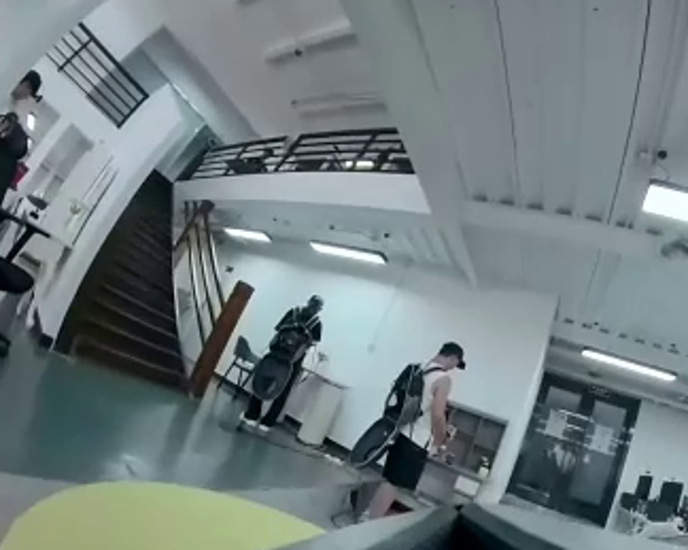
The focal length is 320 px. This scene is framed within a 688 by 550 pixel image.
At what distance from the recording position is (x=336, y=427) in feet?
11.532

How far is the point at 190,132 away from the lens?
24.604ft

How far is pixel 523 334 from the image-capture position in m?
3.033

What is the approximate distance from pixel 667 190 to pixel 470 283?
2653mm

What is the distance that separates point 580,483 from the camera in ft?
11.673

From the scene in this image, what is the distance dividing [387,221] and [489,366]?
1.869 metres

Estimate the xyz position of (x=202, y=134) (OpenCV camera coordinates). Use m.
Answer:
(-3.419, -3.328, 7.787)

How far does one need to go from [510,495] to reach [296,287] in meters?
4.959

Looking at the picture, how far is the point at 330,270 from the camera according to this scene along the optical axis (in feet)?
15.815

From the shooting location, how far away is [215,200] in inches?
202.24

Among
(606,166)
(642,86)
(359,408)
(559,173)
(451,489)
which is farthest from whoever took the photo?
(359,408)

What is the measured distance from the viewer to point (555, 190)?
2.057m

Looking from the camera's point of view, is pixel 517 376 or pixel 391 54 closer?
pixel 391 54

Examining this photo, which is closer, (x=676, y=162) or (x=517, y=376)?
(x=676, y=162)

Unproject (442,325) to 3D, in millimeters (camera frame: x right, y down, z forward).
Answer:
(1116, 571, 3541)

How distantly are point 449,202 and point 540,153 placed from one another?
83.6 centimetres

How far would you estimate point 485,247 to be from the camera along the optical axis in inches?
123.09

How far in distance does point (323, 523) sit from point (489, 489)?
1642 mm

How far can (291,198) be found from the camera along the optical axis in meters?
3.976

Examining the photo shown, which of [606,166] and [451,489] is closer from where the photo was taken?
[606,166]

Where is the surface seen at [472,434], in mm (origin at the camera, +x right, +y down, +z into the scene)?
(1179, 1529, 2643)

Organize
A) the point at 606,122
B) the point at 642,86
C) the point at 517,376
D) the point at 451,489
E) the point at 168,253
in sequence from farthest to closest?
the point at 168,253 → the point at 517,376 → the point at 451,489 → the point at 606,122 → the point at 642,86

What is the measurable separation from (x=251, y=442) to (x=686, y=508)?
4.397 metres
